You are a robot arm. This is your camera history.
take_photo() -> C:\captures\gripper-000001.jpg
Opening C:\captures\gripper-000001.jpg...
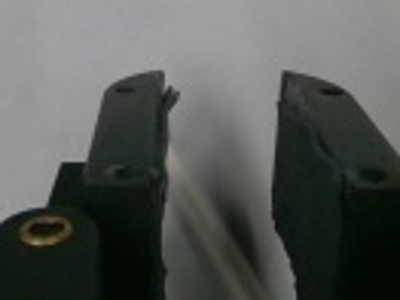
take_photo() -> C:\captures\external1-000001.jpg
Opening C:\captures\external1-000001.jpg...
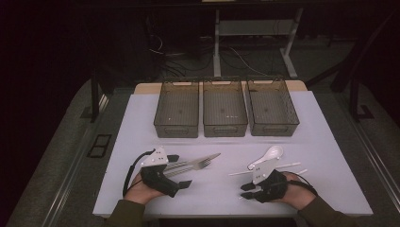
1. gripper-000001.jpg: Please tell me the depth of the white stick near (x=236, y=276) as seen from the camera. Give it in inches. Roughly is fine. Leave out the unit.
5
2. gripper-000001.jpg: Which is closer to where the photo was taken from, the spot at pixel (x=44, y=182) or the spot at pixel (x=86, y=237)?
spot at pixel (x=86, y=237)
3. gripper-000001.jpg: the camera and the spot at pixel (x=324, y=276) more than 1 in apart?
Yes.
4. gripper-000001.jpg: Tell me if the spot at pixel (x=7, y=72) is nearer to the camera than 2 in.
No.
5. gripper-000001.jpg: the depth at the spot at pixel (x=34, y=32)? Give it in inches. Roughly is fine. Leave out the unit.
5
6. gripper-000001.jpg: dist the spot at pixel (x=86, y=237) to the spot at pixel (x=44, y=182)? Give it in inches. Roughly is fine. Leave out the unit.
2
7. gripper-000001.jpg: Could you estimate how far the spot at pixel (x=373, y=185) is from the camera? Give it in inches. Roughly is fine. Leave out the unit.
3
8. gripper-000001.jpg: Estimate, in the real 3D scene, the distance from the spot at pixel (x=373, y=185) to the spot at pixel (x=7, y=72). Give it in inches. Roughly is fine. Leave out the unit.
3
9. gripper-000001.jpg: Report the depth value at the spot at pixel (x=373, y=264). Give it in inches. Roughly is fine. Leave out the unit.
3
